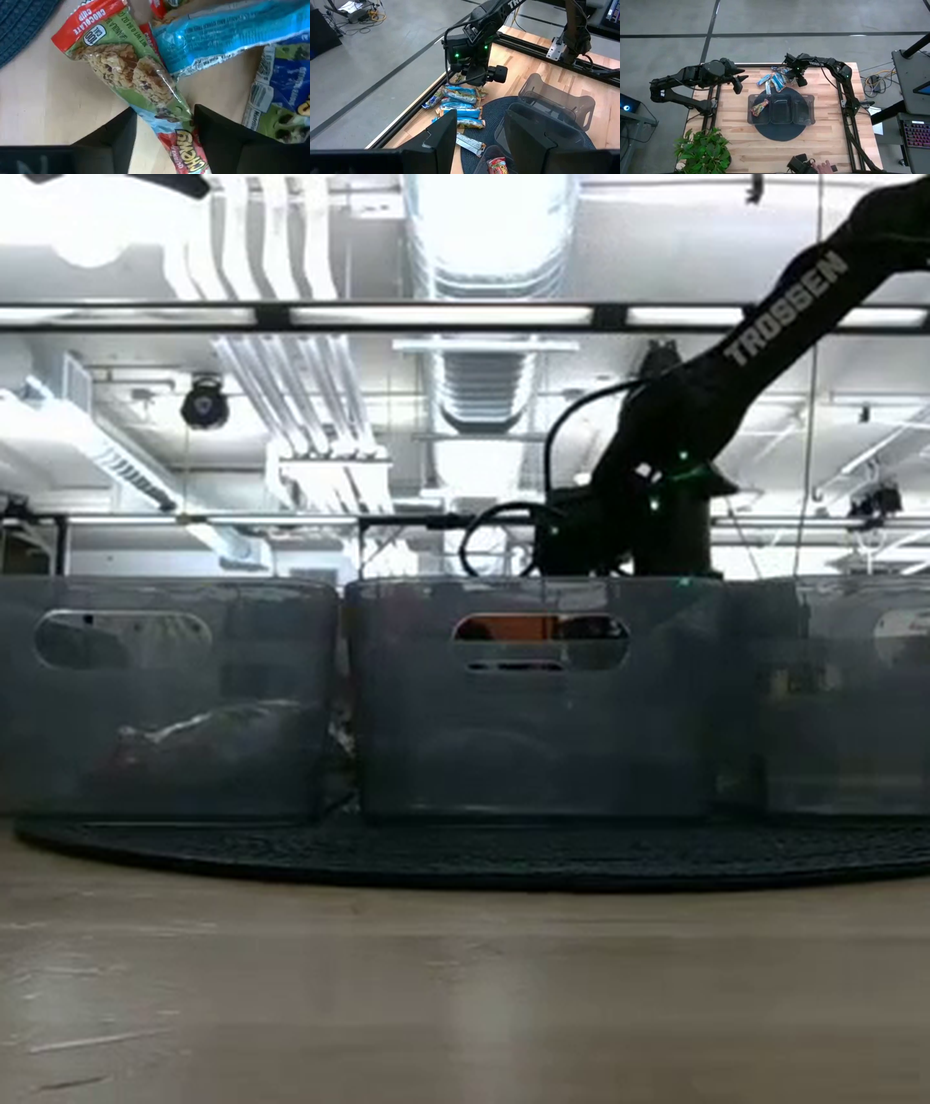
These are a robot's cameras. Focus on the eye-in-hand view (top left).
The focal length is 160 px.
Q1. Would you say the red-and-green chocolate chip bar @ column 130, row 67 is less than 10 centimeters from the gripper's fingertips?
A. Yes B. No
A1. A.

